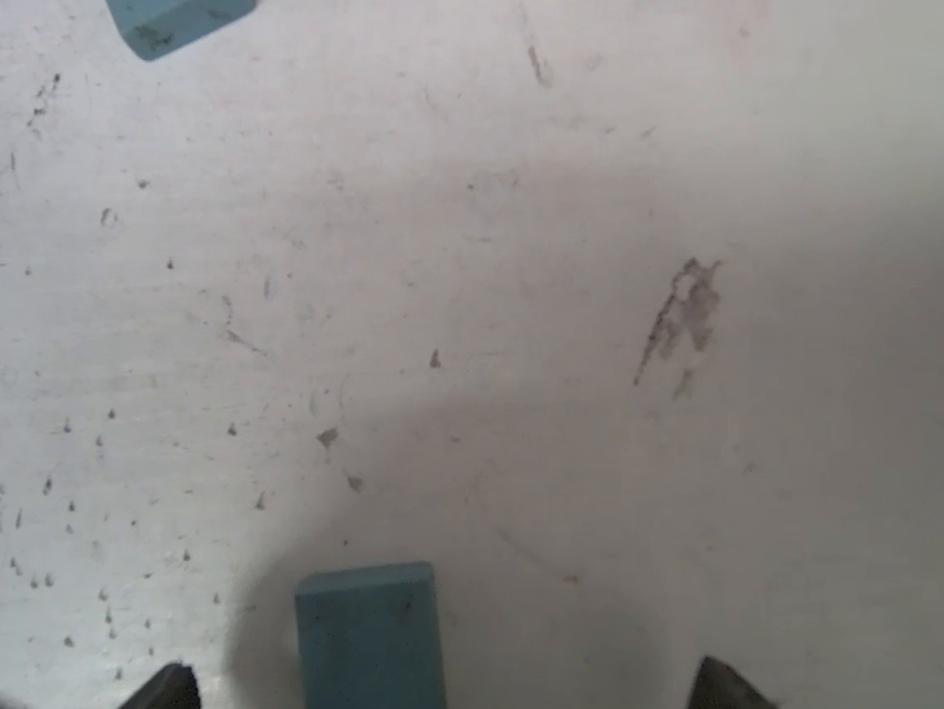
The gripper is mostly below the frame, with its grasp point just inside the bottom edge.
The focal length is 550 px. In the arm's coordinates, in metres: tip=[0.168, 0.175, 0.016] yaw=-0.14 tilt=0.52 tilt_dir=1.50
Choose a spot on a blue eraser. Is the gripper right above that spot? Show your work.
Blue eraser: pixel (375, 708)
Where the gripper would land: (445, 690)
Offset right in the image ≈ -0.012 m
Offset up in the image ≈ -0.004 m
Image right, in the arm's axes = (cos(yaw), sin(yaw)) = (cos(-0.14), sin(-0.14)) = (0.990, -0.140)
Image up, in the arm's axes = (-sin(yaw), cos(yaw)) = (0.140, 0.990)
Move = offset right * image right + offset up * image up = -0.012 * (0.990, -0.140) + (-0.004) * (0.140, 0.990) = (-0.012, -0.002) m
Target = tip + move = (0.168, 0.175) + (-0.012, -0.002) = (0.156, 0.173) m
Length of the move = sqrt((-0.012)^2 + (-0.002)^2) = 0.012 m
Lined up (within 0.02 m)? 0.012 < 0.02, so yes
